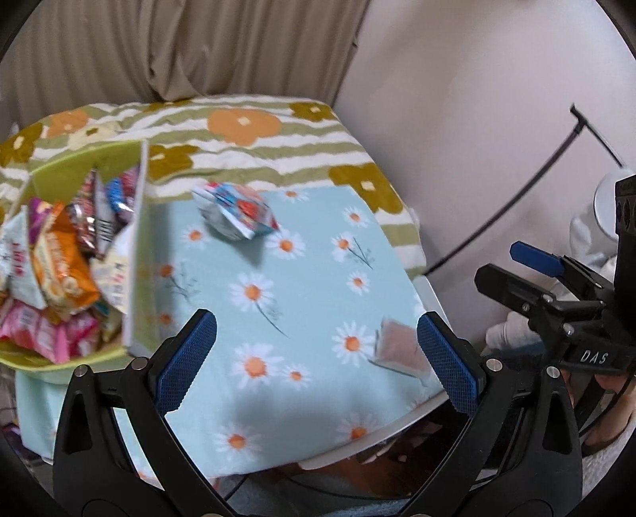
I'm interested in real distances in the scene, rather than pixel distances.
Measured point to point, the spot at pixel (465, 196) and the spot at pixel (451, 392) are 840 mm apart.
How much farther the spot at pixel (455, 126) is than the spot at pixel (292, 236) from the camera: 291 mm.
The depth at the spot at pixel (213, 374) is 253 mm.
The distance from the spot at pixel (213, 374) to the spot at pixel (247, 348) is 58 mm.
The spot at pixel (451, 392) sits 71 mm from the camera.
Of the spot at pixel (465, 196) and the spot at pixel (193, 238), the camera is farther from the spot at pixel (465, 196).
